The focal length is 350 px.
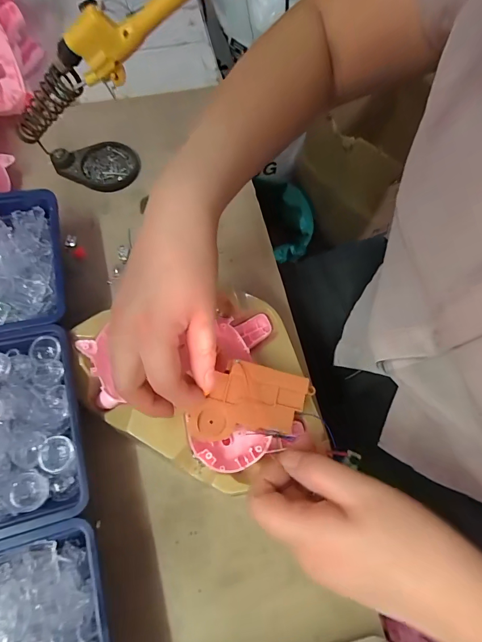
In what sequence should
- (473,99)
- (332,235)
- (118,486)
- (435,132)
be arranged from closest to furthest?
(473,99) → (435,132) → (118,486) → (332,235)

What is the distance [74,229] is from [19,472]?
0.255 m

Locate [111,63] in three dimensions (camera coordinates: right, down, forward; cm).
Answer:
(-11.4, -22.4, 30.7)

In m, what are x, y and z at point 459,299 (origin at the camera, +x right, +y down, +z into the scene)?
(0.127, -0.012, 0.210)

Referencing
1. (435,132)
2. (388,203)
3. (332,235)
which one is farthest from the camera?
(332,235)

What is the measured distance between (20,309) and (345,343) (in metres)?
0.311

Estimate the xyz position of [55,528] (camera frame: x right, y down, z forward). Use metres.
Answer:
(-0.122, 0.138, 0.216)

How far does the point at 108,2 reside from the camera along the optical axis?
53.8 cm

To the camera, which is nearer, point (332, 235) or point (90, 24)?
point (90, 24)

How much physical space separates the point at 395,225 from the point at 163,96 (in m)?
0.364

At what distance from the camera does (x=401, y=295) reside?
0.273 metres

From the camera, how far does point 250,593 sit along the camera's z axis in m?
0.258

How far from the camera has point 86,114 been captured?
0.455m

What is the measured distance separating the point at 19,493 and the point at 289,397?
20.0cm

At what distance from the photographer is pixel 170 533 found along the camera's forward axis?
0.883 feet

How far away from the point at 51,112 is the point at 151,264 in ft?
0.832

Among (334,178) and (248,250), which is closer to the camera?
(248,250)

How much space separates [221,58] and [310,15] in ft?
1.850

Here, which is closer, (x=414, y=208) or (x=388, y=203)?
(x=414, y=208)

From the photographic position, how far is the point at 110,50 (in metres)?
0.303

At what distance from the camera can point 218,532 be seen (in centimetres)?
27.7

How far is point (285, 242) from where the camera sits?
83.5 centimetres

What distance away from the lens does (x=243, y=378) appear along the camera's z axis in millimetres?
250
